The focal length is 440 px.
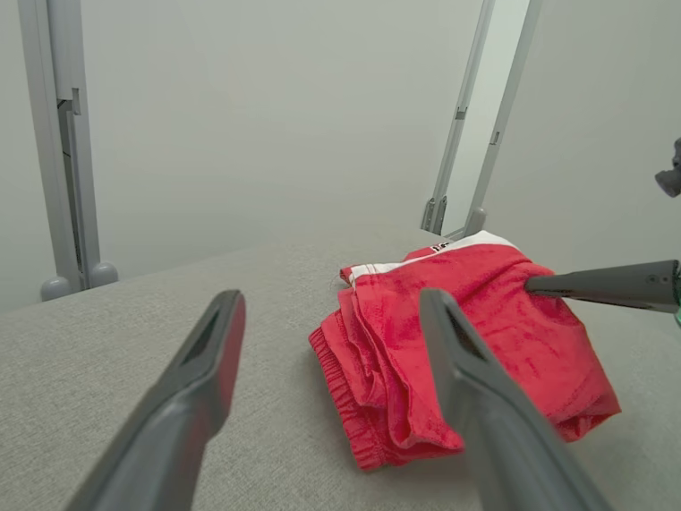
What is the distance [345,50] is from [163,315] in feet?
2.260

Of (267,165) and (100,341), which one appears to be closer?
(100,341)

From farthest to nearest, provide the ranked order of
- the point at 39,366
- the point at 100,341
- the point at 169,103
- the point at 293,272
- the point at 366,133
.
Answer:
the point at 366,133 → the point at 169,103 → the point at 293,272 → the point at 100,341 → the point at 39,366

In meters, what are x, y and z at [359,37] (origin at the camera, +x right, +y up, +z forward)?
(0.037, 0.437, 0.872)

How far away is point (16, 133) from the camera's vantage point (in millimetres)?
528

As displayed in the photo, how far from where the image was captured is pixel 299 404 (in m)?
0.292

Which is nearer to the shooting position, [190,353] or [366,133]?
[190,353]

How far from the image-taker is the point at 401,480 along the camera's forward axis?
0.837ft

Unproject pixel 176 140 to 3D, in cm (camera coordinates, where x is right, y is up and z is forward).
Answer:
(-26.0, 18.1, 69.5)

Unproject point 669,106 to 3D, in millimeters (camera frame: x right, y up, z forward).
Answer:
(621, 280, 808)

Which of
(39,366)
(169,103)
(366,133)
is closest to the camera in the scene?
(39,366)

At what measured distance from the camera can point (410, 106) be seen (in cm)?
108.6

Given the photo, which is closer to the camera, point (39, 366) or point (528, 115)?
point (39, 366)

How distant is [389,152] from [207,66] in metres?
0.540

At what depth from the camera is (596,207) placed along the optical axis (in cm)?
96.3

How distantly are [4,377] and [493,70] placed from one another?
3.833ft

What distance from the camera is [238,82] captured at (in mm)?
729

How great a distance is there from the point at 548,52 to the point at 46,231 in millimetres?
1033

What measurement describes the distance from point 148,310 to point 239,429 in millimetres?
157

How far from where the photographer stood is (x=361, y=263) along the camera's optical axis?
518 millimetres

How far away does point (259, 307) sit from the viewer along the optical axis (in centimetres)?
39.3

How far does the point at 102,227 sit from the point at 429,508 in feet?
2.031

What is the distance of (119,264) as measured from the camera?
2.348 feet
